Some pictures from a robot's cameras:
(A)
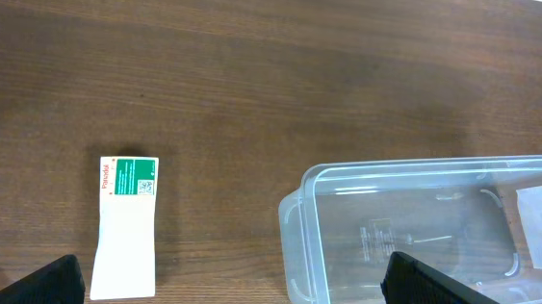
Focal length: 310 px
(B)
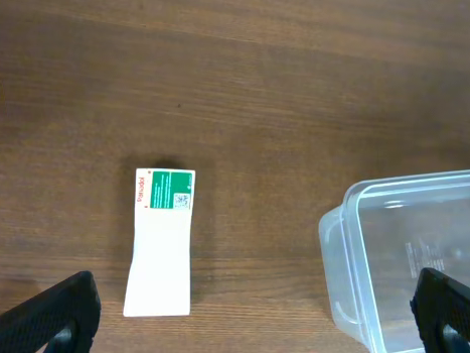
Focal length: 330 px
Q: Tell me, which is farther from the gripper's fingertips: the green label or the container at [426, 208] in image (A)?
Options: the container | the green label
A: the container
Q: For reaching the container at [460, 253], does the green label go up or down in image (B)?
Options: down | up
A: down
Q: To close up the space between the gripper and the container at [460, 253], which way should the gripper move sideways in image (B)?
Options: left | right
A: right
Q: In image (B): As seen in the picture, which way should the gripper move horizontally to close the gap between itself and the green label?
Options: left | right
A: left
